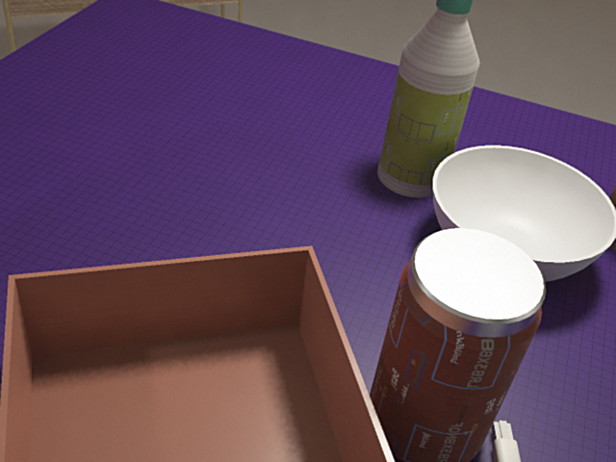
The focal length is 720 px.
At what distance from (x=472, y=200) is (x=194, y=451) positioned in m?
0.360

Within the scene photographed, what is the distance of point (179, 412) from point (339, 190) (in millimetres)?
294

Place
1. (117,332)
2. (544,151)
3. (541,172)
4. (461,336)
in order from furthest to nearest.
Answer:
(544,151) → (541,172) → (117,332) → (461,336)

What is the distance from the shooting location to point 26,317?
489 mm

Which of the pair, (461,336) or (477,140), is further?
(477,140)

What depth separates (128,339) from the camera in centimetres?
52.9

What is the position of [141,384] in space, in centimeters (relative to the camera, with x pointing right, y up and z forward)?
(-11.7, -10.8, 50.7)

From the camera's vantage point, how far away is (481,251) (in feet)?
1.406

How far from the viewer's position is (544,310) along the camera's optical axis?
0.610 m

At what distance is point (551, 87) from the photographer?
2.440 meters

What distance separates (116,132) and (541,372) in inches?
18.46

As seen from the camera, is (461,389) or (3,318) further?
(3,318)

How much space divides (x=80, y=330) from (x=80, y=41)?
0.487 metres

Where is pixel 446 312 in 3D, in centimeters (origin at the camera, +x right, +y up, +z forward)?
(7.5, -4.4, 39.3)

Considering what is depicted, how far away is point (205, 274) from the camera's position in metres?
0.505

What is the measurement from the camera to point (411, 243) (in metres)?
0.657

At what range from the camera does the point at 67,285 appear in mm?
479

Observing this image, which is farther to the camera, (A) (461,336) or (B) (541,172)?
(B) (541,172)

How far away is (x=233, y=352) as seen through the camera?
537 millimetres

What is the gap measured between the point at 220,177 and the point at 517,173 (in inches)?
11.23

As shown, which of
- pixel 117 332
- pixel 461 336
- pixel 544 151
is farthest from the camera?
pixel 544 151

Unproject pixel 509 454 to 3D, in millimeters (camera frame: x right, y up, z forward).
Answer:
(135, -150, 483)

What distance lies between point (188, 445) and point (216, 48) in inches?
22.18
